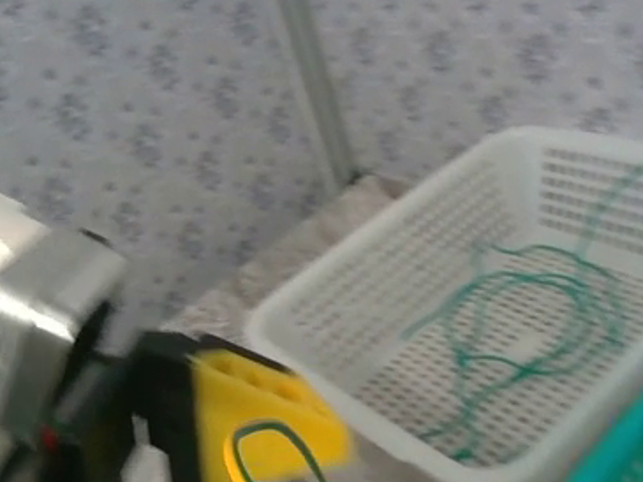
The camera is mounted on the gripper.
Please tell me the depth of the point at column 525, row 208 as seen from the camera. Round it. 67 centimeters
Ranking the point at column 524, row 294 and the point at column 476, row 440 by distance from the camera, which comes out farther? the point at column 524, row 294
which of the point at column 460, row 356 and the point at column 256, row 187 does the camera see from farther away the point at column 256, row 187
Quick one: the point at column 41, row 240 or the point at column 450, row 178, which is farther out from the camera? the point at column 450, row 178
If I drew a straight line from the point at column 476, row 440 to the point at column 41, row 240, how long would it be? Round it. 40 centimeters
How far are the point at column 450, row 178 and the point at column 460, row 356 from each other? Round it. 16 centimeters
